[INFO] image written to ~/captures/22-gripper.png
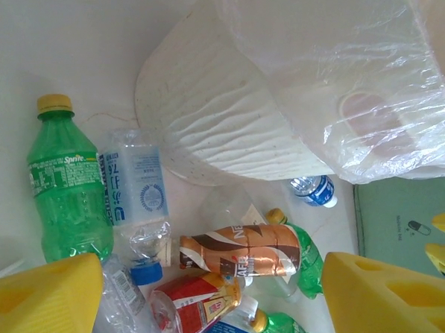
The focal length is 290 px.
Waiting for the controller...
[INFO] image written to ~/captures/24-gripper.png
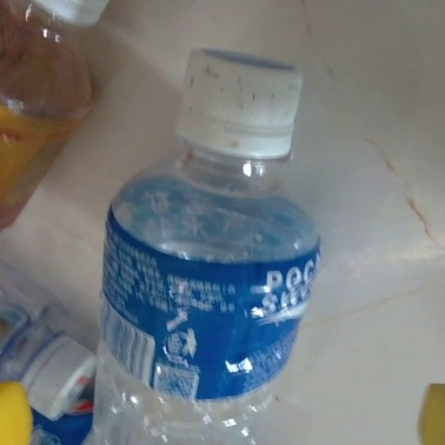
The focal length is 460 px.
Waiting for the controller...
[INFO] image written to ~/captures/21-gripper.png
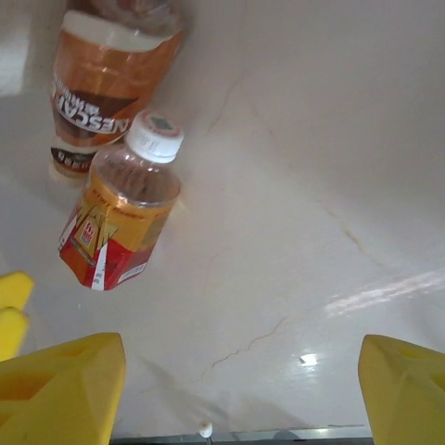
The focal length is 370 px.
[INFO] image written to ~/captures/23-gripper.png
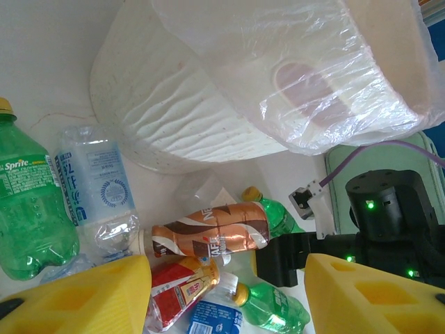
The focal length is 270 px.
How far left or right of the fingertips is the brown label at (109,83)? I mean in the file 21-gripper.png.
Left 70 mm
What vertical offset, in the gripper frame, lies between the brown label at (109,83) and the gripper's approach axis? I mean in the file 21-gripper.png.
Up 52 mm
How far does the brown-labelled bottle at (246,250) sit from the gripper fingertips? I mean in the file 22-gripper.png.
Roughly 242 mm
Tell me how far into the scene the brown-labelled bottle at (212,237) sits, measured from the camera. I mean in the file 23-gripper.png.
Roughly 309 mm
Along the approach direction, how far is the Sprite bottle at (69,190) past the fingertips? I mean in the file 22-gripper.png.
Roughly 143 mm
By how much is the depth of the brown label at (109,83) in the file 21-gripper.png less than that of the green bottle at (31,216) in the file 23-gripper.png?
34 mm
